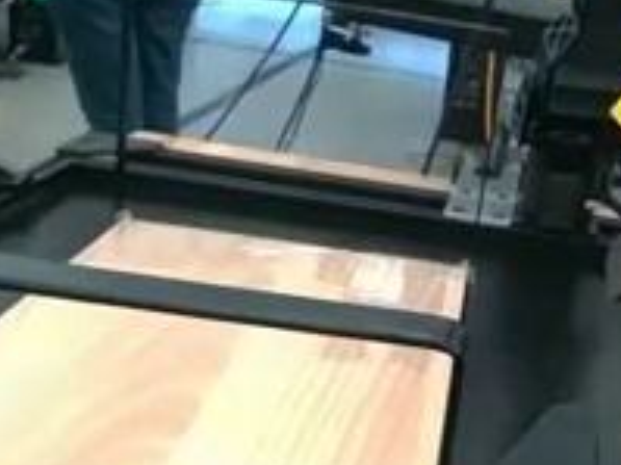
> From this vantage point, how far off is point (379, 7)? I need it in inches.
48 inches
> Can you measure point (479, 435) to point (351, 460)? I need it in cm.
13 centimetres
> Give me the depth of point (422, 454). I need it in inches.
15 inches
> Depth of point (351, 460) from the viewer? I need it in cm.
38 centimetres
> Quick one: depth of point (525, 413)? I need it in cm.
51 centimetres
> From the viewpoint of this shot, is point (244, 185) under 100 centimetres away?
yes
